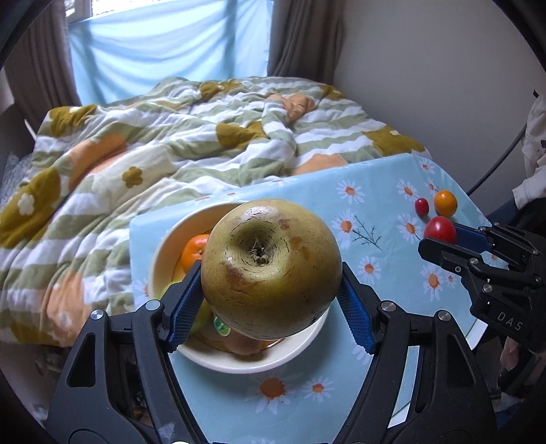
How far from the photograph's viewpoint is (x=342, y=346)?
0.198 meters

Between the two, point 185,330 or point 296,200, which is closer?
point 185,330

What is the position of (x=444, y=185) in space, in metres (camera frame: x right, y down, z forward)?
(0.436, -0.059, 0.395)

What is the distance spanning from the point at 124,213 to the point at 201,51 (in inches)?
44.54

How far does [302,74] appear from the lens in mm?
1250

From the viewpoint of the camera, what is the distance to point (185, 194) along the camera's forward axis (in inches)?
19.05

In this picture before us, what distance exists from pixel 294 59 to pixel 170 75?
810mm

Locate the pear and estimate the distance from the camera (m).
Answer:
(271, 270), 0.074 m

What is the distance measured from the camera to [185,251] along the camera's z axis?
0.206 metres

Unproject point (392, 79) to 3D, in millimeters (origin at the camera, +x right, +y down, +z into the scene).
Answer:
(639, -679, 818)

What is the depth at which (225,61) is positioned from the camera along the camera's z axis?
1123mm

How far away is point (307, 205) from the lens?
1.042 feet

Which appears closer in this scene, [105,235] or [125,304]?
[125,304]

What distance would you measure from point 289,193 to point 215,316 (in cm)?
21.2

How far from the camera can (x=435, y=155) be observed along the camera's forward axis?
0.760 metres

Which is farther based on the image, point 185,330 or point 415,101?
point 415,101

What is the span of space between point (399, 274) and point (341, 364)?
0.157 meters

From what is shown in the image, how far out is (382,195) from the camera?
1.148 feet
